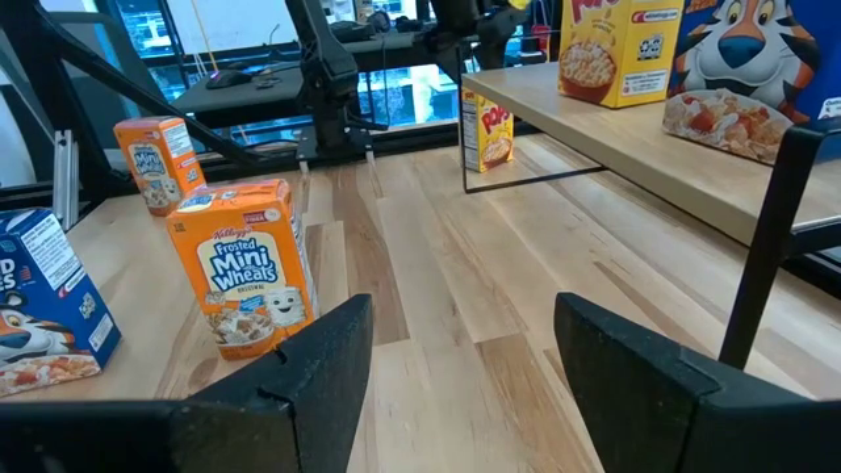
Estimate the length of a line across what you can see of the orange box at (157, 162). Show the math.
True size ~ 8.4 cm
Edges: (133, 173), (192, 148)
Size in pixels = sqrt((192 - 133)**2 + (173 - 148)**2) = 64 px
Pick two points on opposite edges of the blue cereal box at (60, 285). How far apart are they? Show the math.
True size ~ 11.4 cm
Edges: (60, 227), (60, 381)
Size in pixels = 381 - 227 = 154 px
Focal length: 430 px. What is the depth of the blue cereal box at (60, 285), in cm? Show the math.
Depth = focal length * true size / size in pixels = 430 * 11.4 / 154 = 31.8 cm
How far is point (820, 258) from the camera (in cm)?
34.2
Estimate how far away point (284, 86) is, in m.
1.074
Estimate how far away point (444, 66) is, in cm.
58.5
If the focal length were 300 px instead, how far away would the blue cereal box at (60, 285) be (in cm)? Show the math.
Depth = focal length * true size / size in pixels = 300 * 11.4 / 154 = 22.2 cm
